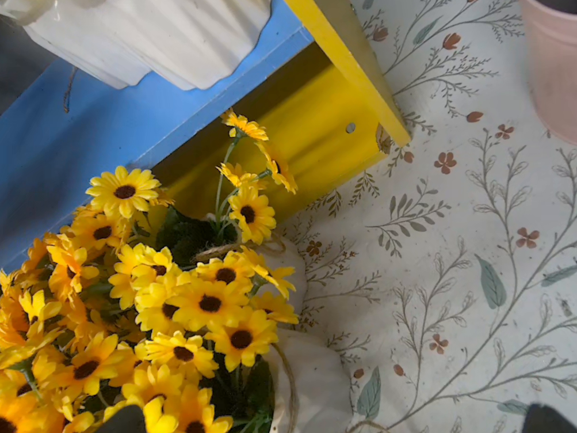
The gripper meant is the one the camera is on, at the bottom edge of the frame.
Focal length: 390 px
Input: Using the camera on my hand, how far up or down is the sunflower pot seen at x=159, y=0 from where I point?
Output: 8.8 cm up
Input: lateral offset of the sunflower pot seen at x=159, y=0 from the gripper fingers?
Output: 8.9 cm to the left
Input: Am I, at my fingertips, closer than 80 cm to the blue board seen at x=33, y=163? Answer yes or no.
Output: Yes
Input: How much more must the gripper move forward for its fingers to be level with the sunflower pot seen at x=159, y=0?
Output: Around 14.6 cm
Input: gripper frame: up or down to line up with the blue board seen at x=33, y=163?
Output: Down
